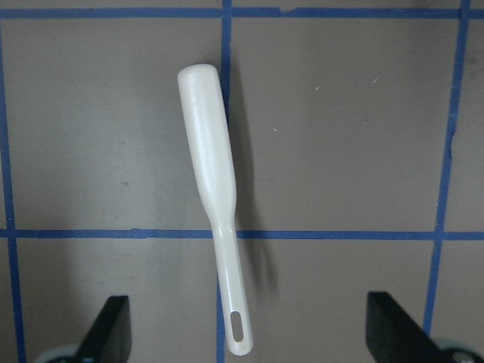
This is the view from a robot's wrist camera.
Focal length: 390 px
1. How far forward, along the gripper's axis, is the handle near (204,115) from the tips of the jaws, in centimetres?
20.6
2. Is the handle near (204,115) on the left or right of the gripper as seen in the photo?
left
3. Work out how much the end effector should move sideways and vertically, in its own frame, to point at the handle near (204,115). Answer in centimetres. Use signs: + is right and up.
[-2.6, 8.1]
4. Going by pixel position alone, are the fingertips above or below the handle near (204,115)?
below
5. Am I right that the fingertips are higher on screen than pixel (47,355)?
yes
